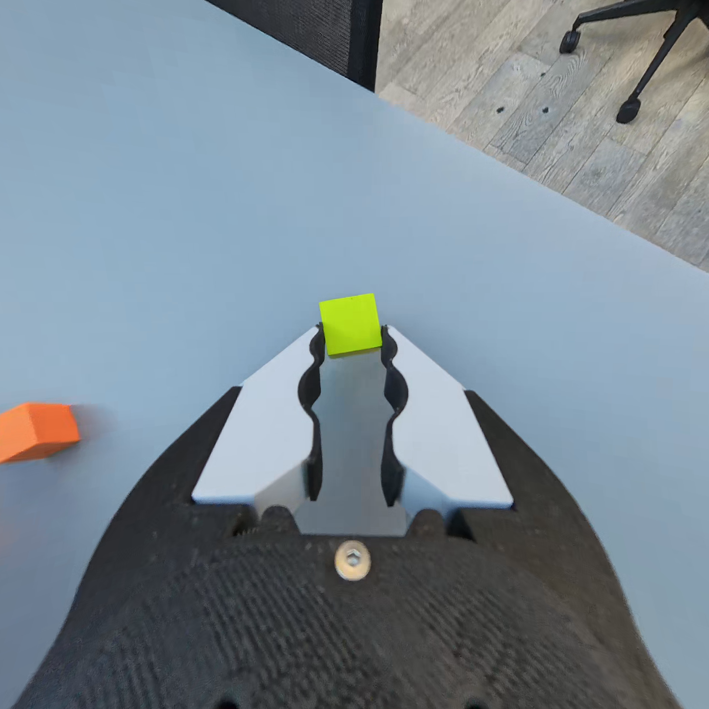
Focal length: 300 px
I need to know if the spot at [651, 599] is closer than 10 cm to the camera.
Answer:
no
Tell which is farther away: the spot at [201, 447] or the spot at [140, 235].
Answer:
the spot at [140, 235]
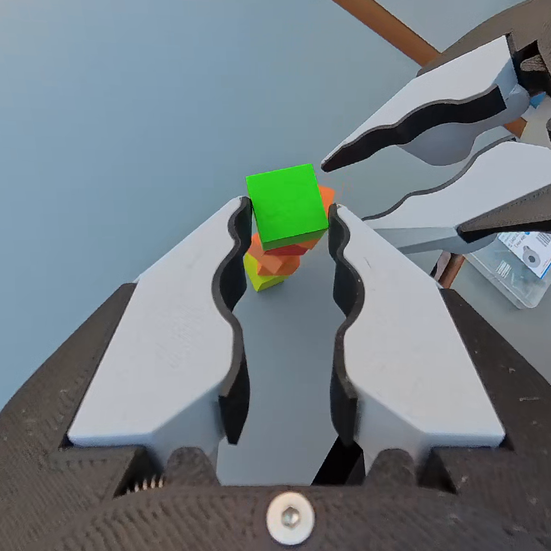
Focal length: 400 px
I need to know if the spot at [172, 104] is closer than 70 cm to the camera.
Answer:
yes
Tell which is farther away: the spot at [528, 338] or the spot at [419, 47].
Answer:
the spot at [419, 47]
